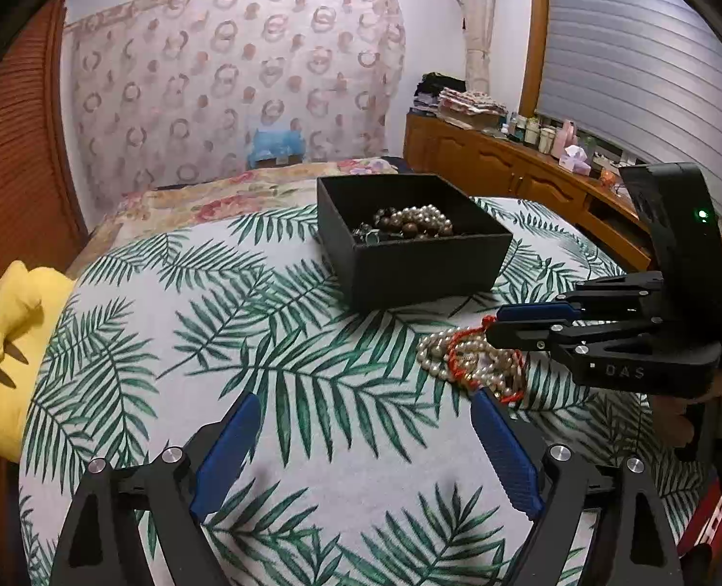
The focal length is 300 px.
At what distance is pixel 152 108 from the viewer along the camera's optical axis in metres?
1.265

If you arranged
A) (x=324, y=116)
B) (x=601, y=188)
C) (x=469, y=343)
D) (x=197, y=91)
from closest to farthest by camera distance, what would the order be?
(x=469, y=343) → (x=601, y=188) → (x=197, y=91) → (x=324, y=116)

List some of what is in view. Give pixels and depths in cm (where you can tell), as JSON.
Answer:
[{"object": "wooden dresser", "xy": [512, 172], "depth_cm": 128.8}, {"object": "floral bedspread", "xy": [251, 191], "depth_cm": 112.6}, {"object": "yellow plush toy", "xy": [14, 351]}, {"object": "black box", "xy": [418, 269], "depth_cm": 19.9}, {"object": "red cord", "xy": [469, 361]}]

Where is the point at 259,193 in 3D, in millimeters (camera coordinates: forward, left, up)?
(1106, 406, 406)

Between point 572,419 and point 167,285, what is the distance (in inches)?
13.11

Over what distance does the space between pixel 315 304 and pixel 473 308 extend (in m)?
0.122

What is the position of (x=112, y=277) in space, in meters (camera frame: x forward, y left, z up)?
(0.229, 0.257, 0.022)

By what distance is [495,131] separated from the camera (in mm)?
1448

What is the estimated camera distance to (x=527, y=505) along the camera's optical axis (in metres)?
0.055

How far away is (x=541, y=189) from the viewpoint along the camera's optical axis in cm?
115.4

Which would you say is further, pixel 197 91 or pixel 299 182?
pixel 197 91

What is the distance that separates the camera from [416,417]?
15.3cm

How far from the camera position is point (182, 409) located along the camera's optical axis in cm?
14.2

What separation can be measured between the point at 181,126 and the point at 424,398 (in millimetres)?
2097

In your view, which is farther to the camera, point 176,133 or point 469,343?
point 176,133

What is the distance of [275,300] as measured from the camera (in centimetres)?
21.7

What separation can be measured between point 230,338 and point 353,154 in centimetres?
211.0

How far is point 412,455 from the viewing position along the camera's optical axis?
0.136m
